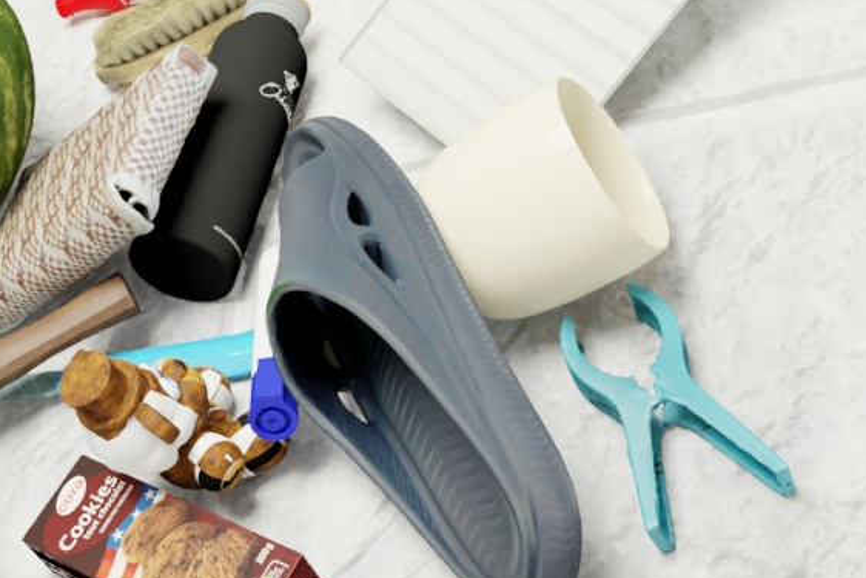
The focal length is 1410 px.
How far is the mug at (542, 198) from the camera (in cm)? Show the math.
Edge pixels: (452, 260), (639, 161)
Physical size across the view ≈ 10.3 cm
Apparent size = √((639 - 452)² + (260 - 161)²) = 212 px
Distance = focal length · physical size / apparent size = 1410 · 10.3 / 212 = 68.5 cm
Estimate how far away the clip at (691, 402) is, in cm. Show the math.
Edge pixels: (564, 317), (674, 547)
Physical size across the view ≈ 11.2 cm
Apparent size = √((674 - 564)² + (547 - 317)²) = 255 px
Distance = focal length · physical size / apparent size = 1410 · 11.2 / 255 = 61.9 cm
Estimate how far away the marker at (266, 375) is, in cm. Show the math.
Edge pixels: (274, 244), (274, 441)
Physical size across the view ≈ 9.9 cm
Apparent size = 441 - 244 = 197 px
Distance = focal length · physical size / apparent size = 1410 · 9.9 / 197 = 70.9 cm
